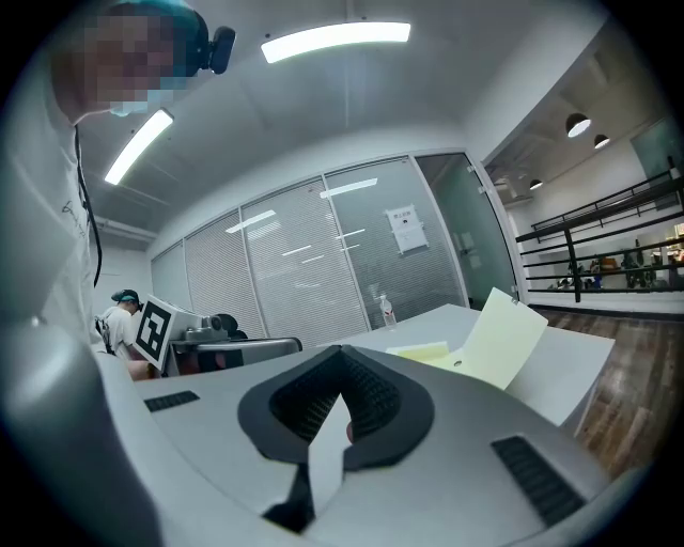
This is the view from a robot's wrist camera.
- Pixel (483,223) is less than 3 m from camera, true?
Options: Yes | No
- Yes
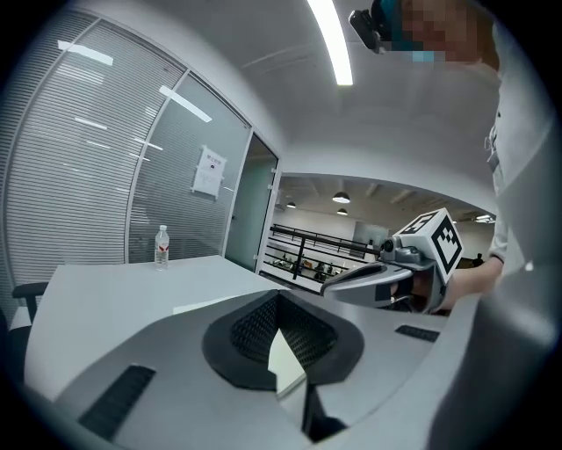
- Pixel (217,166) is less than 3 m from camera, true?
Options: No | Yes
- Yes
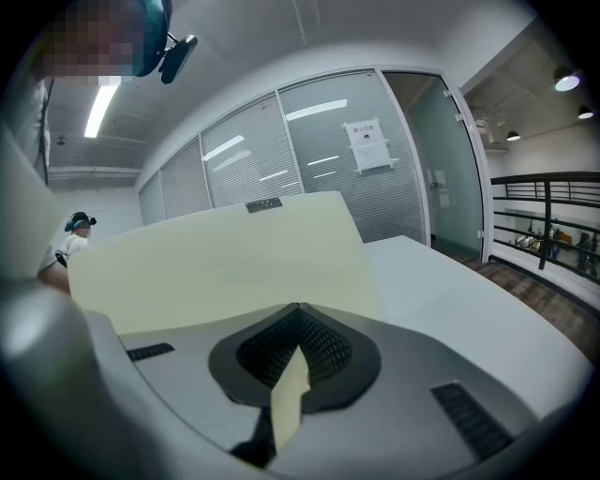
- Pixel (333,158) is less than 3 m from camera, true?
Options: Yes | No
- Yes
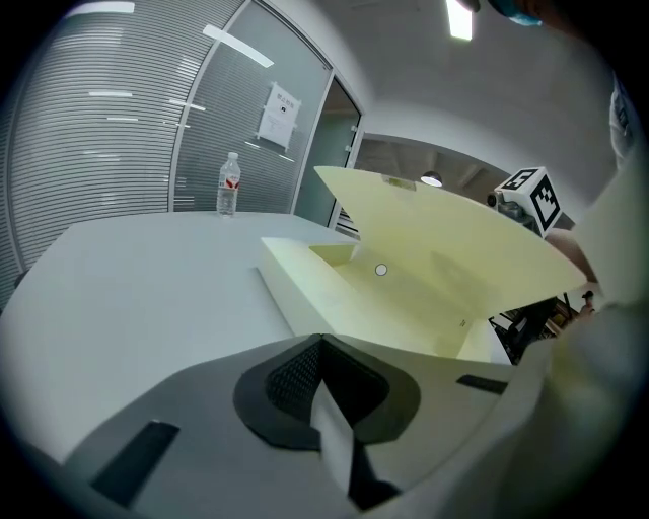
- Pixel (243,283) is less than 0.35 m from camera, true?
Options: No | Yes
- Yes
